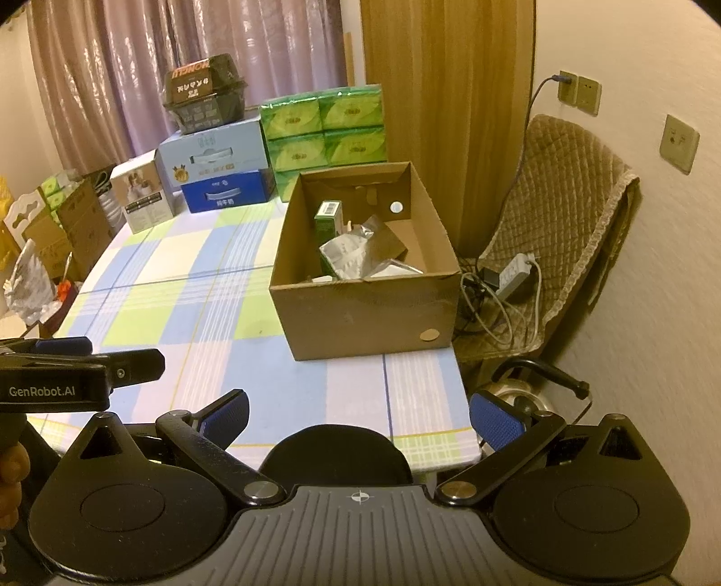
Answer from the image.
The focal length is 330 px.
can see the cardboard box	yes
measured depth of the spot at (x=351, y=366)	43 cm
closer to camera (the spot at (x=410, y=76) vs the spot at (x=296, y=67))	the spot at (x=410, y=76)
depth to the checked tablecloth at (x=180, y=293)	57 cm
